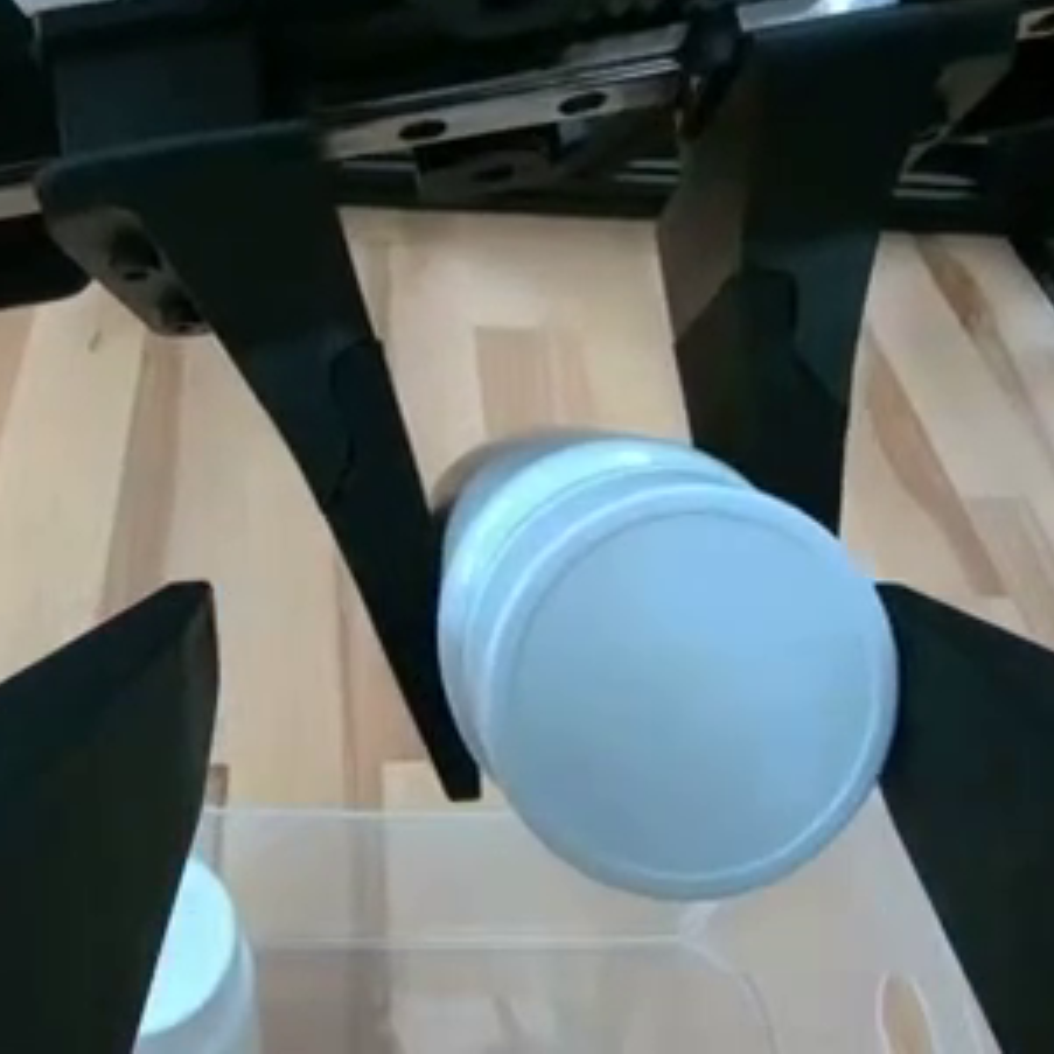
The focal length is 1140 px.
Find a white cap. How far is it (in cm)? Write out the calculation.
Location: (681, 702)
Edge pixels: (579, 864), (794, 511)
Size in pixels = sqrt((794 - 579)^2 + (864 - 511)^2) = 413 px
Real size ≈ 3.6 cm
Depth = focal length * real size / size in pixels = 1140 * 3.6 / 413 = 9.9 cm
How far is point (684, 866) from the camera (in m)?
0.099
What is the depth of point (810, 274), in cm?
12.9
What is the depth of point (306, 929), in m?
0.297
